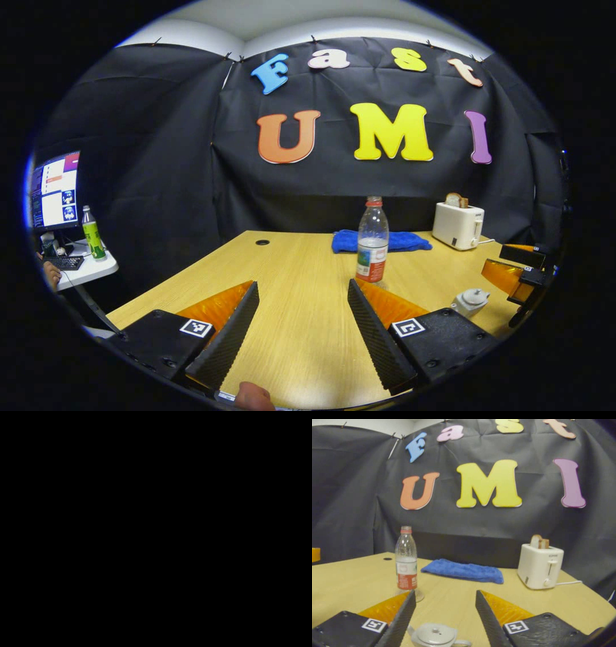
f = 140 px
Does the blue towel at (465, 571) or the bottle at (407, 560) sit farther from the camera? The blue towel
Do you think the white toaster at (540, 564) or point (351, 471) is closer to the camera? The white toaster at (540, 564)
Pick the farther one: point (562, 524) or the wooden table at (346, 585). Point (562, 524)
Is it more than 40 centimetres from the camera to point (341, 527)? (Y/N) Y
The wooden table at (346, 585) and the blue towel at (465, 571): distance (centimetres)? Approximately 49.3 centimetres
